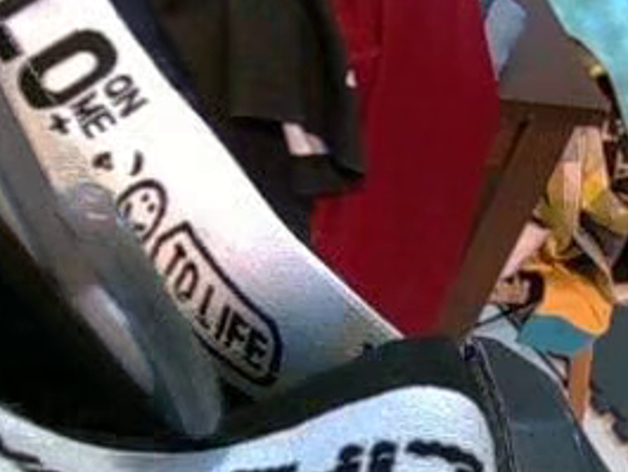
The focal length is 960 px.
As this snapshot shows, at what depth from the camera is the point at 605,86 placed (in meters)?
0.868

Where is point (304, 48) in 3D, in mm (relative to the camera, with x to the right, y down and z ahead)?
(-5, -107, 548)

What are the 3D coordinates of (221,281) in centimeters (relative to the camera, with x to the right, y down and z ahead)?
(-1.2, 0.6, 12.3)

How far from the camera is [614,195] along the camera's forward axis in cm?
87.7

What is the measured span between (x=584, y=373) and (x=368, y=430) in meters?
1.039

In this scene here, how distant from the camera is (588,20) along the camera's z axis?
0.883 metres

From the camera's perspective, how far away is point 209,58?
52.6 centimetres

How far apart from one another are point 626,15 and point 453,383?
88.3 cm

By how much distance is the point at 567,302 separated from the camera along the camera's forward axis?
927 millimetres

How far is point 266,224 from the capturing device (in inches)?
4.91

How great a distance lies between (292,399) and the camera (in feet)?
0.330

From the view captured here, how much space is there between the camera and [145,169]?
4.98 inches

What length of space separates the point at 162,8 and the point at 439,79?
0.187 meters

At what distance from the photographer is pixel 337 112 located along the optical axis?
55.9 cm

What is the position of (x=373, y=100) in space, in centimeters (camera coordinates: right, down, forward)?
(3.6, -8.2, 57.8)

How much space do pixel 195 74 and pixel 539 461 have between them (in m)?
0.470
